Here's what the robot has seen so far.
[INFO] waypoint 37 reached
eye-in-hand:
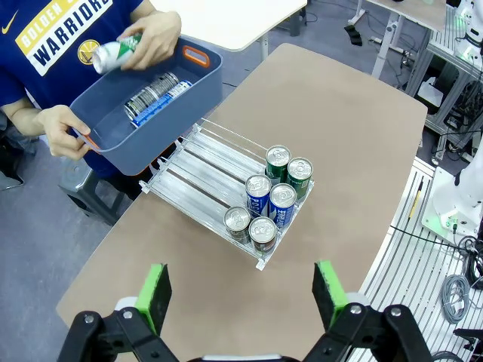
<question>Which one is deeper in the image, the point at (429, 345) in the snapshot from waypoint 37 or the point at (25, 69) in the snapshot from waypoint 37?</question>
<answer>the point at (429, 345) in the snapshot from waypoint 37</answer>
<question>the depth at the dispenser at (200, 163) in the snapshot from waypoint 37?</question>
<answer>about 72.2 cm</answer>
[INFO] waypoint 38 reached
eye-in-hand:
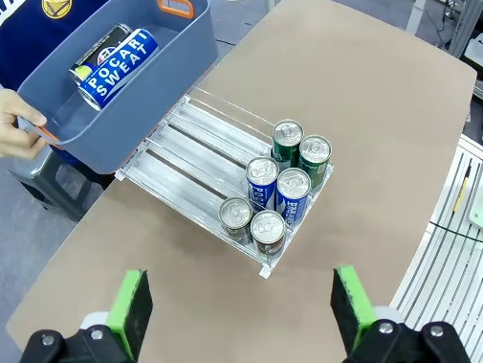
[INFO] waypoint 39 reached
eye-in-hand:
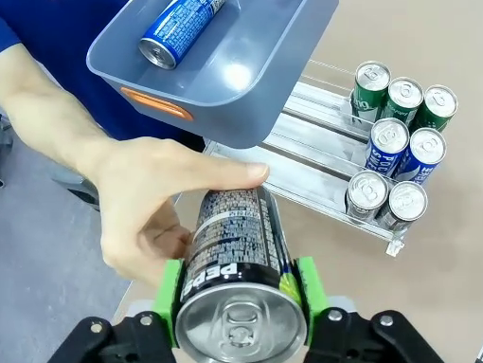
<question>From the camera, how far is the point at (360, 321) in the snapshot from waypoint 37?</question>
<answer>about 9.1 cm</answer>
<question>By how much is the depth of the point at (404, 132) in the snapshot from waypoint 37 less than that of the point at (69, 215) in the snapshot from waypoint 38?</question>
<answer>85.3 cm</answer>
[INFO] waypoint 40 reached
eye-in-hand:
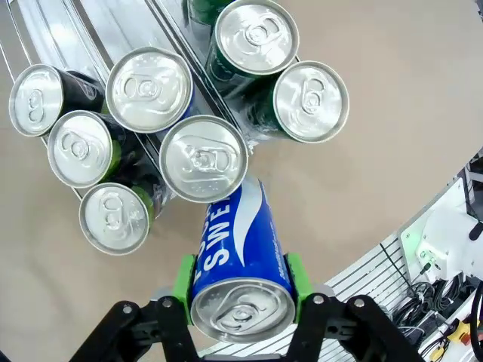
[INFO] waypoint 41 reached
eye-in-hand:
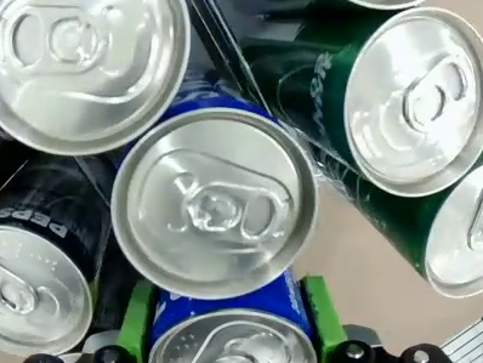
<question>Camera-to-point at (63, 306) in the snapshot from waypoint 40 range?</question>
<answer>about 30.5 cm</answer>
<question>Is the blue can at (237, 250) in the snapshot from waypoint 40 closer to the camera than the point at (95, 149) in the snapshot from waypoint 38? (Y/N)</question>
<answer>Y</answer>
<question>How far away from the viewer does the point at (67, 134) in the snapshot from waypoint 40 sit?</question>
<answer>about 15.5 cm</answer>
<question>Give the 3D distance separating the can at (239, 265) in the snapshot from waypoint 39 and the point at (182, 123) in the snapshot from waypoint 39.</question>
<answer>about 22.6 cm</answer>
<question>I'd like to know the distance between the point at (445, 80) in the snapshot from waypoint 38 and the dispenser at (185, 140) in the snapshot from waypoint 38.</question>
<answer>about 66.2 cm</answer>
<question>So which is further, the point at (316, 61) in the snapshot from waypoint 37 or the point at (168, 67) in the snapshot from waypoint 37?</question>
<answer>the point at (316, 61) in the snapshot from waypoint 37</answer>
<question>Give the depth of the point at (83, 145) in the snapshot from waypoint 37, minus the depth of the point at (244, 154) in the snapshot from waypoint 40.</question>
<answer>28.1 cm</answer>
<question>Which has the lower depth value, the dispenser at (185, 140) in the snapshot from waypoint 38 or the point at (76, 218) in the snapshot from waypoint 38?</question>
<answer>the dispenser at (185, 140) in the snapshot from waypoint 38</answer>
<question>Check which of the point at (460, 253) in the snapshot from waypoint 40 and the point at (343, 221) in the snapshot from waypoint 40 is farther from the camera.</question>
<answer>the point at (460, 253) in the snapshot from waypoint 40</answer>
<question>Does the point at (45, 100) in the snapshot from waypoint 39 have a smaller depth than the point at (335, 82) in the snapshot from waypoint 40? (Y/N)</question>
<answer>N</answer>
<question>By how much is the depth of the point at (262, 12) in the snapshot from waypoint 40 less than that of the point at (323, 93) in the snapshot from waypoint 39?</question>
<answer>46.1 cm</answer>
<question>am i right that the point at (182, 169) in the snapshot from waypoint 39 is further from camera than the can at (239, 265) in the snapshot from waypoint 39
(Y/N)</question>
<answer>Y</answer>
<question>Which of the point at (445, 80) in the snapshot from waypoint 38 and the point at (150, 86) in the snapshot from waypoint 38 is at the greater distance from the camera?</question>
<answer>the point at (445, 80) in the snapshot from waypoint 38</answer>
